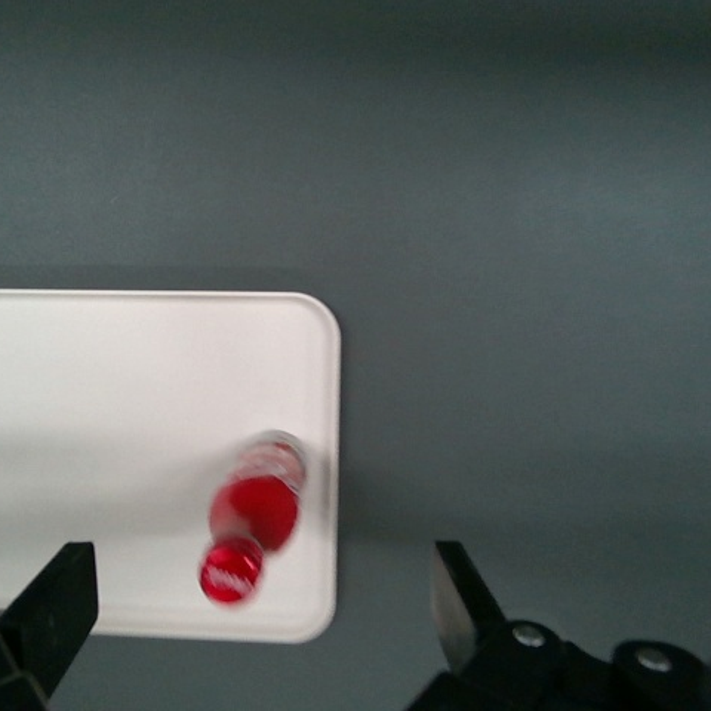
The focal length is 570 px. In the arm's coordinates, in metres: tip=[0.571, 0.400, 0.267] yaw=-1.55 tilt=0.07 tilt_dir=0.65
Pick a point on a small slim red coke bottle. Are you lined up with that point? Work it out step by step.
Small slim red coke bottle: at (255, 507)
Where the gripper would land: (298, 400)
Offset right in the image ≈ -0.021 m
Offset up in the image ≈ -0.044 m
Image right, in the arm's axes = (cos(yaw), sin(yaw)) = (cos(-1.55), sin(-1.55)) = (0.021, -1.000)
Image up, in the arm's axes = (-sin(yaw), cos(yaw)) = (1.000, 0.021)
Move = offset right × image right + offset up × image up = -0.021 × (0.021, -1.000) + (-0.044) × (1.000, 0.021) = (-0.044, 0.020) m
Goal = tip + move = (0.571, 0.400) + (-0.044, 0.020) = (0.527, 0.420) m
Length of the move = √((-0.044)² + 0.020²) = 0.048 m
Lined up (within 0.02 m)? 0.048 ≥ 0.02, so no
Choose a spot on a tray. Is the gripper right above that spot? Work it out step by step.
Tray: at (25, 422)
Where the gripper would land: (298, 400)
Offset right in the image ≈ -0.211 m
Offset up in the image ≈ -0.015 m
Image right, in the arm's axes = (cos(yaw), sin(yaw)) = (cos(-1.55), sin(-1.55)) = (0.021, -1.000)
Image up, in the arm's axes = (-sin(yaw), cos(yaw)) = (1.000, 0.021)
Move = offset right × image right + offset up × image up = -0.211 × (0.021, -1.000) + (-0.015) × (1.000, 0.021) = (-0.019, 0.211) m
Goal = tip + move = (0.571, 0.400) + (-0.019, 0.211) = (0.552, 0.611) m
Length of the move = √((-0.019)² + 0.211²) = 0.212 m
Lined up (within 0.02 m)? 0.212 ≥ 0.02, so no
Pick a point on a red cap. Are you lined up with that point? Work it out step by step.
Red cap: at (233, 562)
Where the gripper would land: (298, 400)
Offset right in the image ≈ -0.028 m
Offset up in the image ≈ -0.057 m
Image right, in the arm's axes = (cos(yaw), sin(yaw)) = (cos(-1.55), sin(-1.55)) = (0.021, -1.000)
Image up, in the arm's axes = (-sin(yaw), cos(yaw)) = (1.000, 0.021)
Move = offset right × image right + offset up × image up = -0.028 × (0.021, -1.000) + (-0.057) × (1.000, 0.021) = (-0.058, 0.027) m
Goal = tip + move = (0.571, 0.400) + (-0.058, 0.027) = (0.513, 0.427) m
Length of the move = √((-0.058)² + 0.027²) = 0.064 m
Lined up (within 0.02 m)? 0.064 ≥ 0.02, so no
